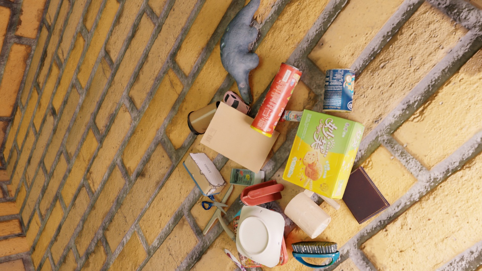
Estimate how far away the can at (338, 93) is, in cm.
91.3
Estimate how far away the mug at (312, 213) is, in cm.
96.8
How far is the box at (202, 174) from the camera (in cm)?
124.6
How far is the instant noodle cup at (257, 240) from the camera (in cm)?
107.3
